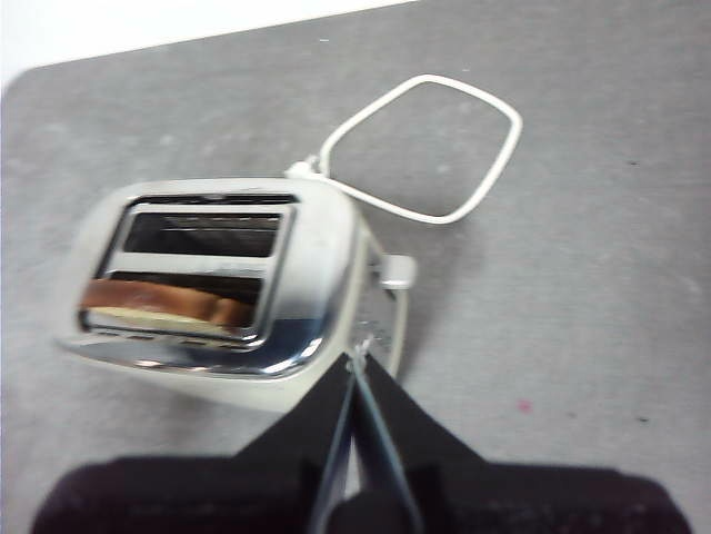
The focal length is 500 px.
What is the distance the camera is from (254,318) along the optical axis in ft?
1.103

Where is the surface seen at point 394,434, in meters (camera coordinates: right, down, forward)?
(0.005, 0.030, 0.088)

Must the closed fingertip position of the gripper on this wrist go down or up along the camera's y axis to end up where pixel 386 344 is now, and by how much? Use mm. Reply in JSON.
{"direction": "down", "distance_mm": 41}

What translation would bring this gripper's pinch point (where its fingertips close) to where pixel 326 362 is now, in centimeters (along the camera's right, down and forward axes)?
(-2.5, 3.8, 19.6)

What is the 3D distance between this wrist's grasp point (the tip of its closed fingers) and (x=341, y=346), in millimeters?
207

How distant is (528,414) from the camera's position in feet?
1.414

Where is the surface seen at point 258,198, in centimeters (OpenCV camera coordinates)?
(-8.0, -5.1, 37.9)

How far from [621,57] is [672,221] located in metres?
0.209

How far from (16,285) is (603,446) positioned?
737mm

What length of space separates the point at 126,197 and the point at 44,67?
0.695 meters

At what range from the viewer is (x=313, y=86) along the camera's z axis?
68.1cm

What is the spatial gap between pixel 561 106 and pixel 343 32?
32.9cm

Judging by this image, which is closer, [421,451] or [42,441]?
[421,451]

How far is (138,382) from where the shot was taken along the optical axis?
56.6 centimetres

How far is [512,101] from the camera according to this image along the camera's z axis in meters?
0.572

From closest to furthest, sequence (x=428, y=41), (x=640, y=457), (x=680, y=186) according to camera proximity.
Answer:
1. (x=640, y=457)
2. (x=680, y=186)
3. (x=428, y=41)

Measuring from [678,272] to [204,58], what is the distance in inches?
27.68

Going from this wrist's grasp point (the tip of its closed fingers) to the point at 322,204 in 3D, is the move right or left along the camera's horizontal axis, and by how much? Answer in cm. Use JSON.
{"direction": "left", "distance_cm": 3.0}

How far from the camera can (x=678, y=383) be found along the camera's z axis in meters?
0.407

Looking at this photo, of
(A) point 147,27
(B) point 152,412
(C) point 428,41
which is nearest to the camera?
(B) point 152,412

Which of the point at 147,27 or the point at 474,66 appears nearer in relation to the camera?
the point at 474,66

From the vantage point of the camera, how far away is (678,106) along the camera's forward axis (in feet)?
1.668

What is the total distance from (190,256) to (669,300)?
40.0cm

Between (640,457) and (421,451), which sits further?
(640,457)

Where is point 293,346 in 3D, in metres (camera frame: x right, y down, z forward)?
(-0.045, 0.052, 0.320)

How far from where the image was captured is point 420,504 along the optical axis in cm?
6.7

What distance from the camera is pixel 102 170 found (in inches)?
29.13
